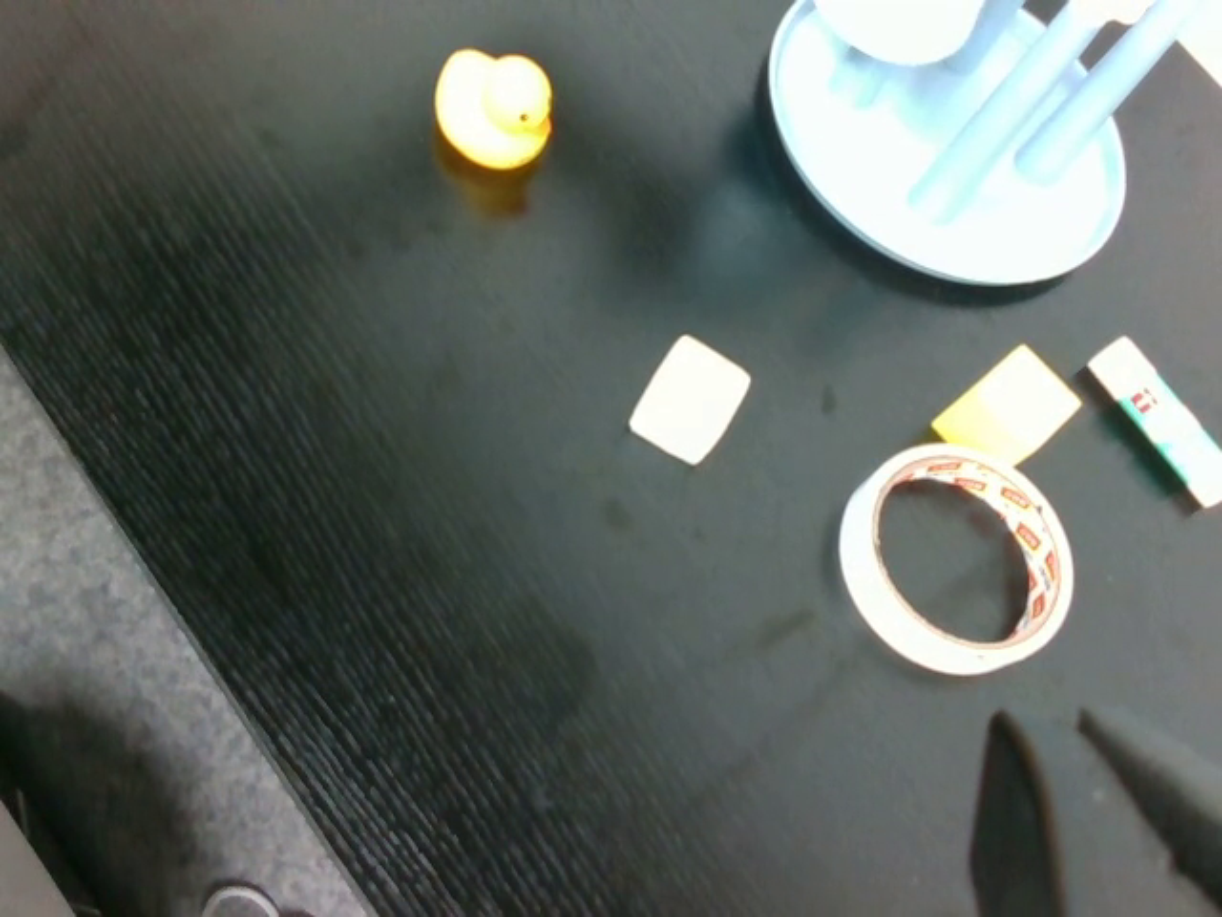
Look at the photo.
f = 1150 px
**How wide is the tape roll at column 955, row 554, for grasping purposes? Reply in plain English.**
A gripper closing on the tape roll at column 955, row 554 needs an opening of about 93 millimetres.

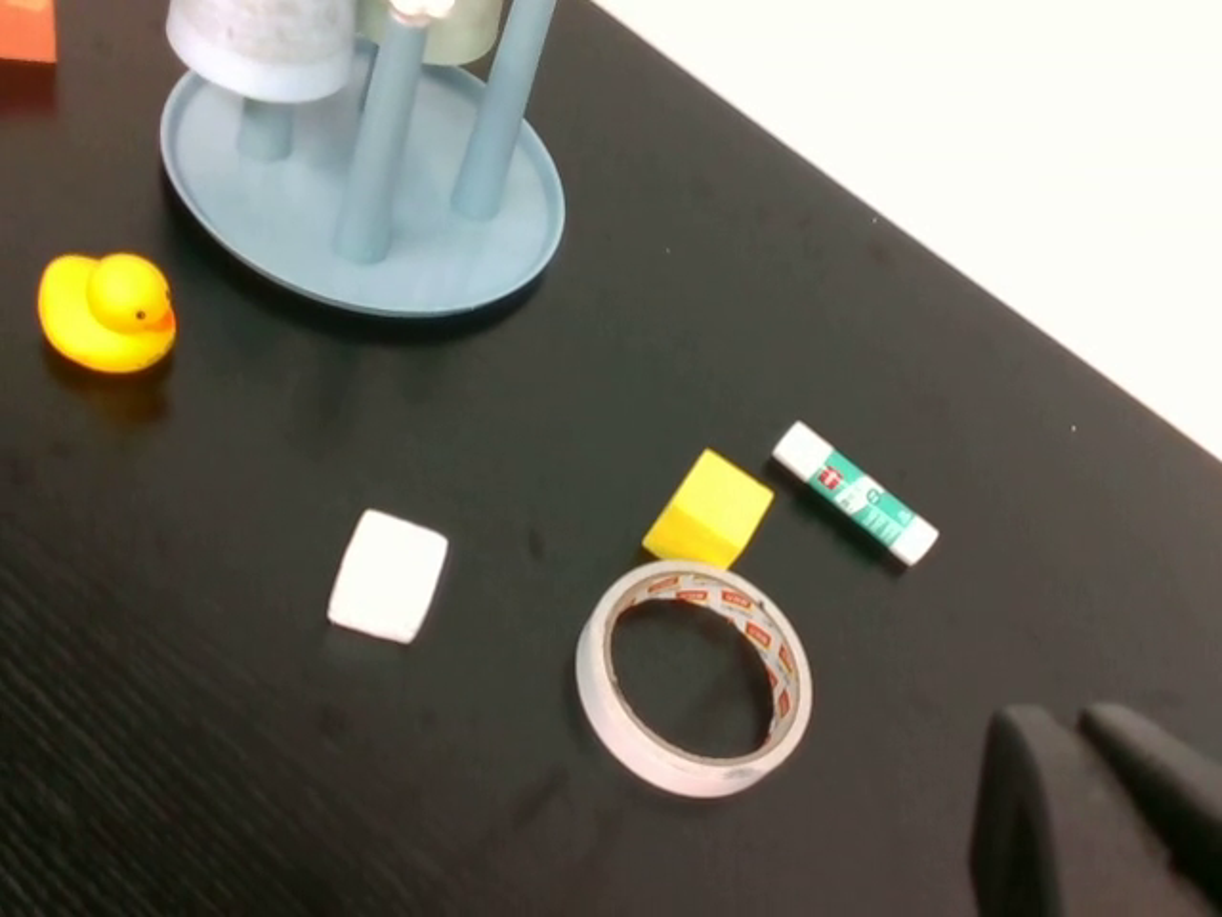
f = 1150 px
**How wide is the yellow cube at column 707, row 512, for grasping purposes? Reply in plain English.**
A gripper closing on the yellow cube at column 707, row 512 needs an opening of about 37 millimetres.

